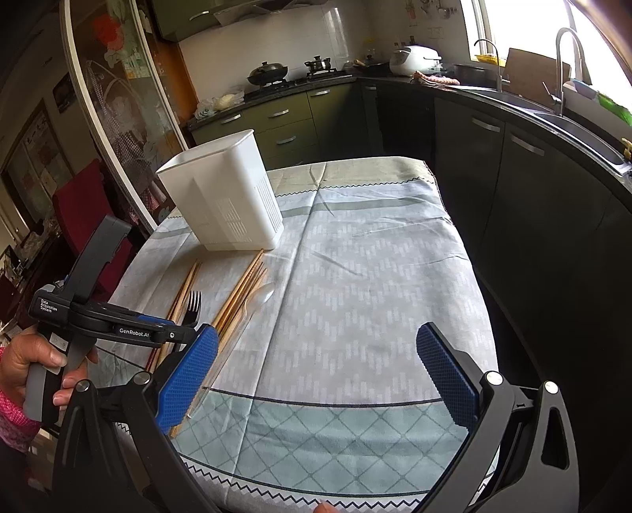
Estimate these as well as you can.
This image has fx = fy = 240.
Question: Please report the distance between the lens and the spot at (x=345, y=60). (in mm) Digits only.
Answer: 1651

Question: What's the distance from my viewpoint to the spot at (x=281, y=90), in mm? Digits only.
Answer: 1393

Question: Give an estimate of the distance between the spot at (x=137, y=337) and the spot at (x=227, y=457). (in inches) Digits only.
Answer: 5

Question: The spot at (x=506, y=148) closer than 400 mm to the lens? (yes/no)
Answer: No.

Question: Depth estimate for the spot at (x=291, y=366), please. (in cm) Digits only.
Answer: 22

